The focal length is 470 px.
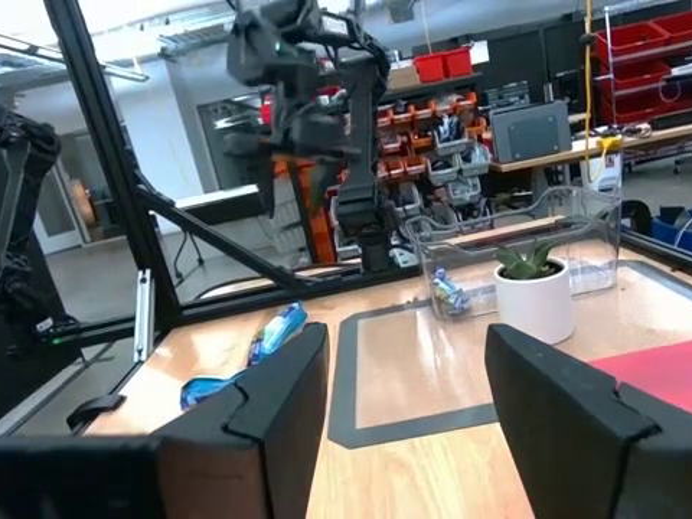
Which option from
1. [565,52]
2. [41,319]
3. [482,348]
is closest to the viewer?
[482,348]

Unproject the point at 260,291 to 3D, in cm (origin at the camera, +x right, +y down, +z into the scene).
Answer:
(-14.6, 5.6, 80.5)

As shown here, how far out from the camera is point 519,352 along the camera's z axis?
8.7cm

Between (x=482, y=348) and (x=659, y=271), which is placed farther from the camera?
(x=659, y=271)

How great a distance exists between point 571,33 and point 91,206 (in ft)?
16.695

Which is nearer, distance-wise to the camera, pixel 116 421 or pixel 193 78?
pixel 116 421

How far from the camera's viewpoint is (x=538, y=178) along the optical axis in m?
2.419

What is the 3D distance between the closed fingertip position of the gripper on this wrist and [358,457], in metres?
0.302

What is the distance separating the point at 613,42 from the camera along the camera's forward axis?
158.87 inches

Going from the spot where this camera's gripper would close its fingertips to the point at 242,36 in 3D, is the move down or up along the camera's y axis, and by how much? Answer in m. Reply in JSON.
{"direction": "up", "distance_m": 0.265}

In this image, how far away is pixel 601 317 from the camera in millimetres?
494

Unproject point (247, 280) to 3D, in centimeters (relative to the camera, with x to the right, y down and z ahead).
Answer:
(-18.6, 4.0, 89.0)

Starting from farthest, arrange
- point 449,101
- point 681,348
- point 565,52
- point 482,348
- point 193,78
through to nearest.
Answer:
1. point 193,78
2. point 565,52
3. point 449,101
4. point 482,348
5. point 681,348

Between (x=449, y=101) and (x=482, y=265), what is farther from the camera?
(x=449, y=101)

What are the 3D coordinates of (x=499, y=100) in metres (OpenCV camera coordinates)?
(1.543, -1.599, 4.625)

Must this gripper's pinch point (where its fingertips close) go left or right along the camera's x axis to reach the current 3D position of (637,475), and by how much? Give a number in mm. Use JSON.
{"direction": "right", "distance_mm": 21}

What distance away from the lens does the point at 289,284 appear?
77.6 cm

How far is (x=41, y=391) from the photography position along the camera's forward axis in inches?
112.34

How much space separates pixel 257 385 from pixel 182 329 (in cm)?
75.8

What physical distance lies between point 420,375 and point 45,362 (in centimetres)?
319.8

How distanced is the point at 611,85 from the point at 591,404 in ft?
16.058

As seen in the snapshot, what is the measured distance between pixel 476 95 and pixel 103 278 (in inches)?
141.12

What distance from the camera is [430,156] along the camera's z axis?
2.288 metres

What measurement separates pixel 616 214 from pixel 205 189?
16.959 ft

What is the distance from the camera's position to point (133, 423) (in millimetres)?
514

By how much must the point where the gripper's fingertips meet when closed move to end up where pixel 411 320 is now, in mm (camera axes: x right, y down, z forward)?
(71, 61, 497)

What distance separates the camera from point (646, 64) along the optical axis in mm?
4002
